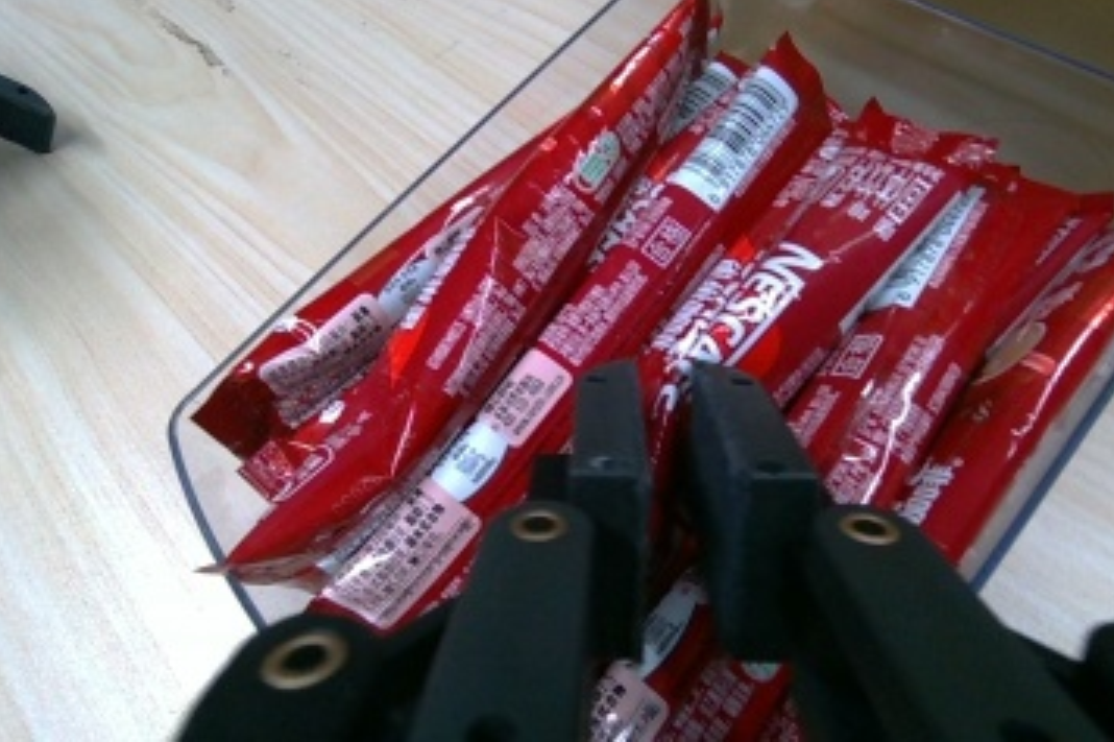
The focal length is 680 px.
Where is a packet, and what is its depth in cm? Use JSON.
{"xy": [721, 180], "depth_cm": 13.6}
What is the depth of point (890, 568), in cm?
6.1
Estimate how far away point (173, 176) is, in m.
0.246
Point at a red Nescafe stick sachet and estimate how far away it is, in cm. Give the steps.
Pixel: (1043, 358)
Opposite edges: (1026, 313), (1095, 363)
Apparent span = √((1095 - 1026)² + (363 - 313)²) = 85 px
True span ≈ 1.3 cm
Depth = focal length × true span / apparent span = 680 × 1.3 / 85 = 10.4 cm
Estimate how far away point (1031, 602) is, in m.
0.155
